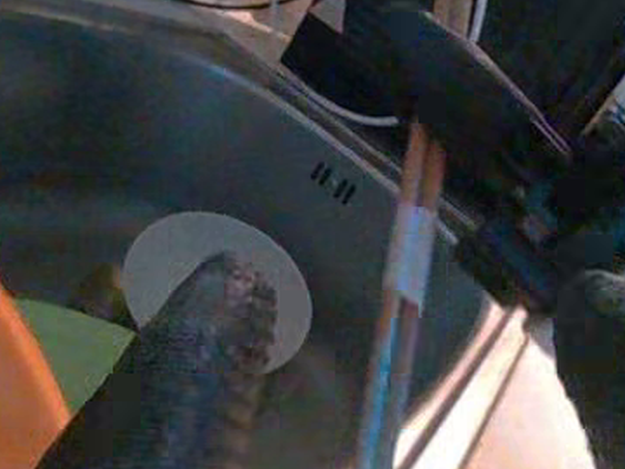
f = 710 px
The estimated depth of the point at <502, 379> from the camera is 39.6 centimetres.
Of the point at <118, 261> and the point at <65, 455>, the more remote from the camera is the point at <118, 261>.
The distance from the camera to the point at <471, 141> is 20.6 centimetres.
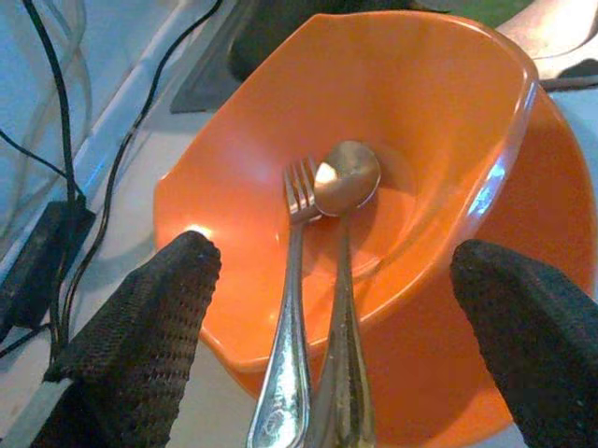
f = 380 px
The estimated depth of the point at <285, 372> from the camera is 11.1 centimetres.
Of the point at <203, 244> and the point at <116, 138>, the more remote from the camera is the point at <116, 138>.
The distance from the camera to the point at <310, 379> is 11.4 centimetres.
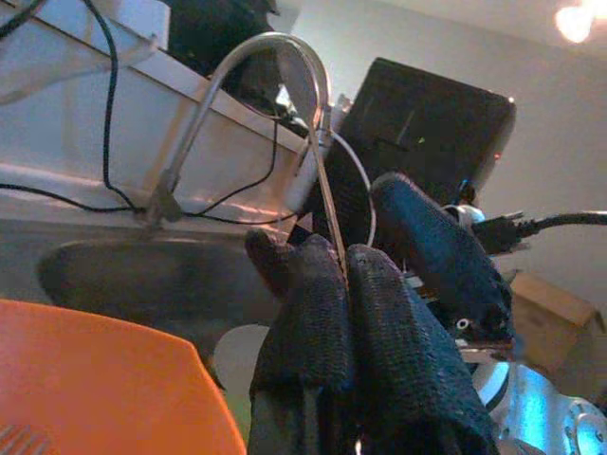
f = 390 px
The estimated depth of the point at <258, 222> from the camera is 87.5 centimetres.
Of the point at <167, 149> and the point at <459, 177>, the more remote from the camera is the point at <459, 177>.
The distance from the camera to the point at <137, 353> is 23.0 centimetres.
